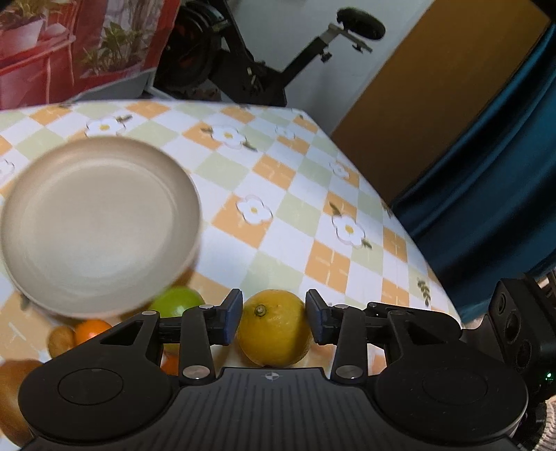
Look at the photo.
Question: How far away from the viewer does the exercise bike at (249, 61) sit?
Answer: The estimated depth of the exercise bike at (249, 61) from the camera is 84.6 centimetres.

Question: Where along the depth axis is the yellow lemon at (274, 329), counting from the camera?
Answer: The distance between the lens and the yellow lemon at (274, 329) is 14.1 centimetres.

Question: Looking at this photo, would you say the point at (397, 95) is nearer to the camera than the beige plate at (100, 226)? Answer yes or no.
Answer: No.

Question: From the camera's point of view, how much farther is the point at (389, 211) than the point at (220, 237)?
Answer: The point at (389, 211) sits deeper in the scene than the point at (220, 237), by 18.0 centimetres.

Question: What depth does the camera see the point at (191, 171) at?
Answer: The range from the camera to the point at (191, 171) is 28.1 centimetres.

